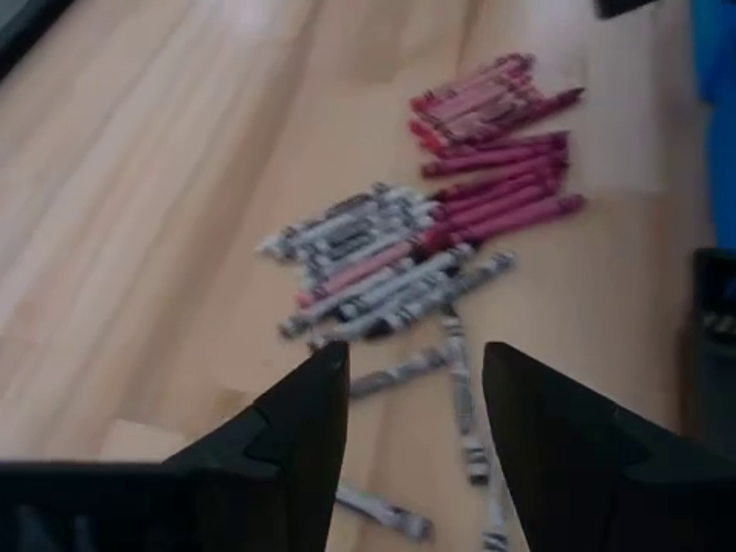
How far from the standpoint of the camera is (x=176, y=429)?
242mm

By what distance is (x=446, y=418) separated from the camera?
0.754 feet

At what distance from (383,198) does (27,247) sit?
0.750 ft

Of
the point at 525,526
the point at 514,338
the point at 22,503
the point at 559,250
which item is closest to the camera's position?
the point at 22,503

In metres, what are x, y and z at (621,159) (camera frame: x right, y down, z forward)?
(0.154, -0.071, 0.301)

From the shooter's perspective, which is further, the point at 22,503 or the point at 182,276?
the point at 182,276

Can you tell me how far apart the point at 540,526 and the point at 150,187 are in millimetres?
326

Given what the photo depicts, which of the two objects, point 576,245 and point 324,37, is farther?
point 324,37

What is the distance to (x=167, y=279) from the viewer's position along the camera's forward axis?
0.292m

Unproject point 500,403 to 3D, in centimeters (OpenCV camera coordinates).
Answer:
(2.5, 2.4, 9.3)

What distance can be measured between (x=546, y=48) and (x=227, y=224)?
264mm

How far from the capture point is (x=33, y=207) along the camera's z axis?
0.338 meters

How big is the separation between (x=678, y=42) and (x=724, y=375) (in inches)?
10.09

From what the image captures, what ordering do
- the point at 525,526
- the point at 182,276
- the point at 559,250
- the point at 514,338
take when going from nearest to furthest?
the point at 525,526 < the point at 514,338 < the point at 559,250 < the point at 182,276

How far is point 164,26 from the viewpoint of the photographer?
0.445m

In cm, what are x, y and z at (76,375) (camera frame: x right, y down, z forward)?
(-15.4, 5.3, 26.4)

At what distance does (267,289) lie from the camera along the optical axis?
28.0 centimetres

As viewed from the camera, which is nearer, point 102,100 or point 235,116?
point 235,116

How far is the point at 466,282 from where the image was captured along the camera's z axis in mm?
263

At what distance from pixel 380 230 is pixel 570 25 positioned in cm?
23.9

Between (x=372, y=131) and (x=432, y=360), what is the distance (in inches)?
6.72

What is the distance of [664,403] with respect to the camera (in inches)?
8.71

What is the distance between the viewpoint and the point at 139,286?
0.956 ft
